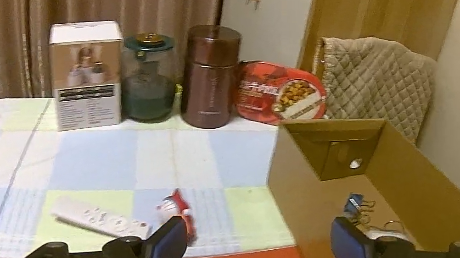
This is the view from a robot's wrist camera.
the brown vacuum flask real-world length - 0.212 meters
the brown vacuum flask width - 0.104 meters
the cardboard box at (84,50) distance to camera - 0.539 meters
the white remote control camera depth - 0.428 meters
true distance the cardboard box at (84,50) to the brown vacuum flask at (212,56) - 0.241 meters
